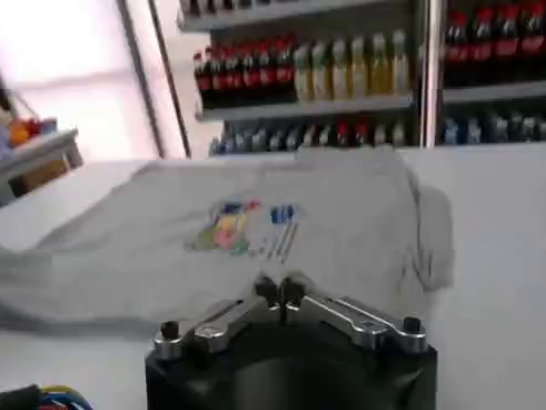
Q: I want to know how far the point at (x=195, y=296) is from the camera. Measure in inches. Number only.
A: 15.9
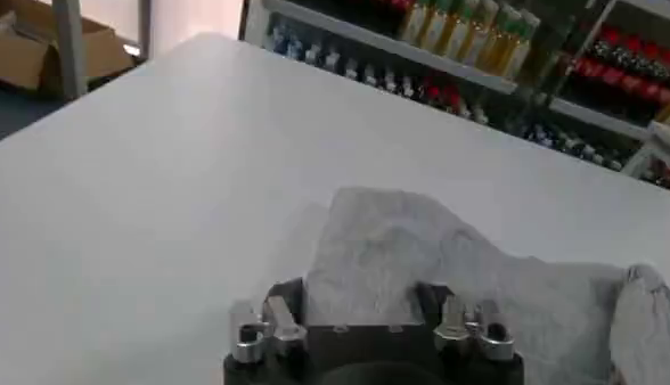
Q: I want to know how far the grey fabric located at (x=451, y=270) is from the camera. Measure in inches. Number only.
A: 10.6
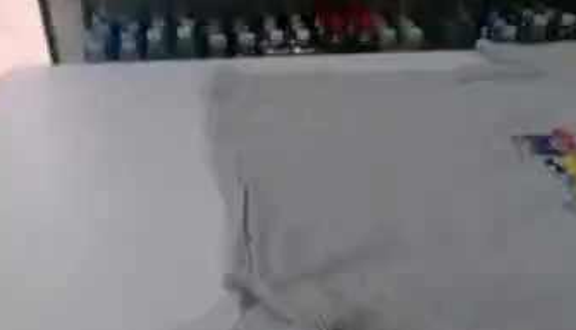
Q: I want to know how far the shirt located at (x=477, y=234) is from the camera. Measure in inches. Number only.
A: 15.3
